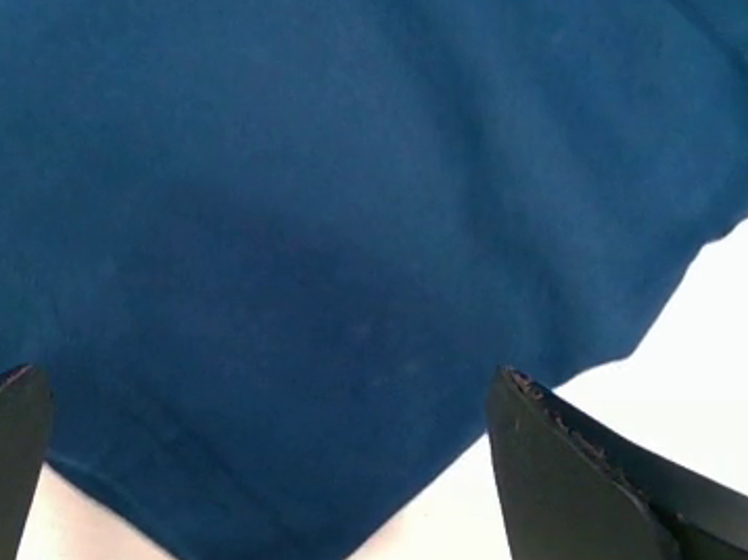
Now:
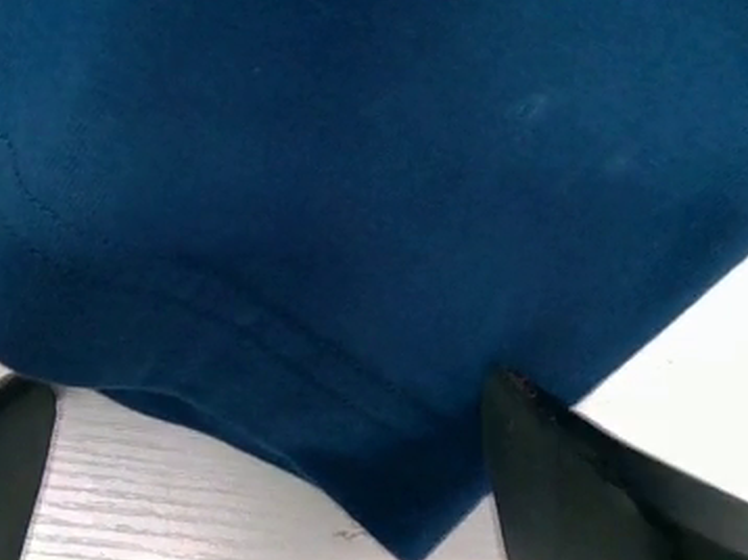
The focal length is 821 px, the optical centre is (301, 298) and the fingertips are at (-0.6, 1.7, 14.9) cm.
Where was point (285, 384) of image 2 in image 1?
[184, 487]
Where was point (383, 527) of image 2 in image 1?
out of view
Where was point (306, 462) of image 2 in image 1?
[190, 545]
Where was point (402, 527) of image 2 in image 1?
out of view
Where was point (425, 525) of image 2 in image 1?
out of view
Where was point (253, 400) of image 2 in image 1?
[161, 494]
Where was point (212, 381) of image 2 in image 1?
[136, 476]
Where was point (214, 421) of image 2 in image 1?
[129, 505]
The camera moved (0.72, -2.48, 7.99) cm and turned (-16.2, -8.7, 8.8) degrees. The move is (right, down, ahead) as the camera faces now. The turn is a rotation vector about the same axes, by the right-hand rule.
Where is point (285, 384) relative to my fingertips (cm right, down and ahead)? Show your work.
Match in image 1: (184, 487)
Lens distortion: small
With the camera's turn undone = (184, 487) rotated by (16.2, 8.7, -8.8) degrees = (323, 257)
Disparity in y = 257 - 384 = -127 px
Pixels from centre = 257 - 298 = -41 px
Depth = (focal length * move down - pixels from centre * move ahead) / disparity = (821 * (-2.48) - (-41) * 7.99) / (-127) = (-2036.08 - (-327.59)) / (-127) = -1708.49 / (-127) = 13.5 cm
Right of the camera = (x - centre x) * depth / focal length = (285 - 301) * 13.5 / 821 = -0.3 cm
Down from the camera = (y - centre y) * depth / focal length = (384 - 298) * 13.5 / 821 = 1.4 cm
Offset = (right, down, depth) - fingertips = (-0.3, 1.4, 13.5) - (-0.6, 1.7, 14.9) = (0.3, -0.3, -1.4) cm
Between the fingers? maybe
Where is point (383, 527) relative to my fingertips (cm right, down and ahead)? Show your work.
Match in image 1: out of view, so can't triangulate
Depth by eye ~ 15.8 cm
Right of the camera = (x - centre x) * depth / focal length = (383 - 301) * 15.8 / 821 = 1.6 cm
Down from the camera = (y - centre y) * depth / focal length = (527 - 298) * 15.8 / 821 = 4.4 cm
Offset = (right, down, depth) - fingertips = (1.6, 4.4, 15.8) - (-0.6, 1.7, 14.9) = (2.2, 2.7, 0.9) cm
Between the fingers? no
